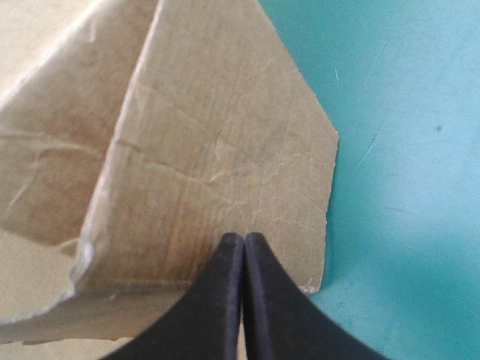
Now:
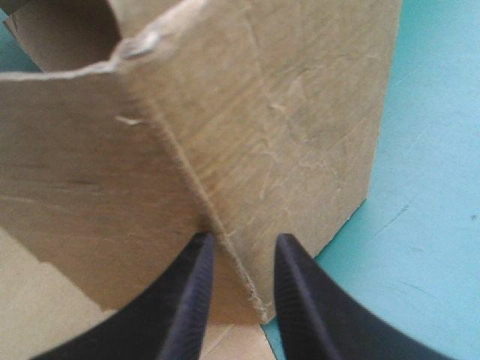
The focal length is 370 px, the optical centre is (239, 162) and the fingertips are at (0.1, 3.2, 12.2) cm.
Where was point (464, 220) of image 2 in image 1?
[431, 133]
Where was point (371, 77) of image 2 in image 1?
[277, 76]
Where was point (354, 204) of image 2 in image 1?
[332, 153]
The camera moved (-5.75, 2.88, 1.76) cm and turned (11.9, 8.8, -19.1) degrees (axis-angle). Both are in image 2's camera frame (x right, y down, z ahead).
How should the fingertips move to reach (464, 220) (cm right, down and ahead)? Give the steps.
In image 1: (431, 133)
Lens distortion: small
Without the rotation = (431, 133) rotated by (-11.9, -8.8, 19.1) degrees = (354, 261)
Shift in x = 354 − 464 = -110 px
Pixels from centre = 354 − 239 = 115 px
Depth = (focal length × move right − pixels from centre × move ahead) / shift = (370 × (-5.75) − 115 × 1.76) / (-110) = (-2127.5 − 202.4) / (-110) = -2329.9 / (-110) = 21.2 cm
Right of the camera = (x − centre x) × depth / focal length = (464 − 239) × 21.2 / 370 = 12.9 cm
Down from the camera = (y − centre y) × depth / focal length = (220 − 162) × 21.2 / 370 = 3.3 cm
From the fingertips = (right, down, depth) − fingertips = (12.9, 3.3, 21.2) − (0.1, 3.2, 12.2) = (12.8, 0.1, 9.0) cm
Between the fingers? no
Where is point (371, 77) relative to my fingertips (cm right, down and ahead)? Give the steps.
In image 1: (277, 76)
Lens distortion: small
Without the rotation = (277, 76) rotated by (-11.9, -8.8, 19.1) degrees = (233, 161)
Shift in x = 233 − 371 = -138 px
Pixels from centre = 233 − 239 = -6 px
Depth = (focal length × move right − pixels from centre × move ahead) / shift = (370 × (-5.75) − (-6) × 1.76) / (-138) = (-2127.5 − (-10.56)) / (-138) = -2116.94 / (-138) = 15.3 cm
Right of the camera = (x − centre x) × depth / focal length = (371 − 239) × 15.3 / 370 = 5.5 cm
Down from the camera = (y − centre y) × depth / focal length = (77 − 162) × 15.3 / 370 = -3.5 cm
From the fingertips = (right, down, depth) − fingertips = (5.5, -3.5, 15.3) − (0.1, 3.2, 12.2) = (5.4, -6.7, 3.1) cm
Between the fingers? no
